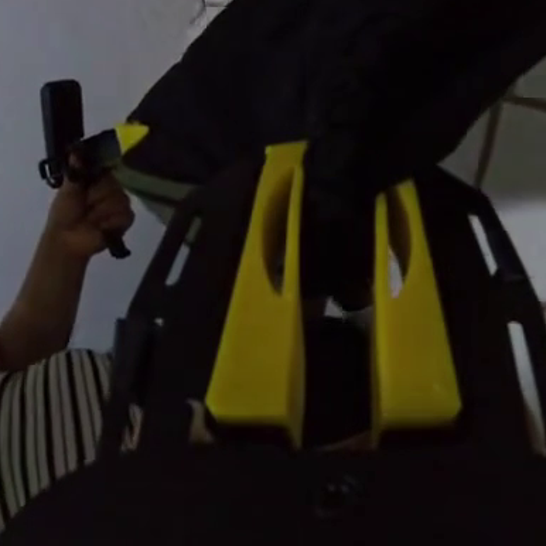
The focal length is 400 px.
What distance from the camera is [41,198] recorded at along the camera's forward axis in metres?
0.992

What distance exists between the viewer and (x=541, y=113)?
29.8cm

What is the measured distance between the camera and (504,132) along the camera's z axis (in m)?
0.333

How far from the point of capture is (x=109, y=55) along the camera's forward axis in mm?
912

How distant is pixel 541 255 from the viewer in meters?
0.315

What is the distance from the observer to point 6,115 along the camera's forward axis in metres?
0.847

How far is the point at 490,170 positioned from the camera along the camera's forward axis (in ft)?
1.155

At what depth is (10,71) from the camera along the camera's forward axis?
80.1cm

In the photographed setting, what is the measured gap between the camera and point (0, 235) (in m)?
0.975
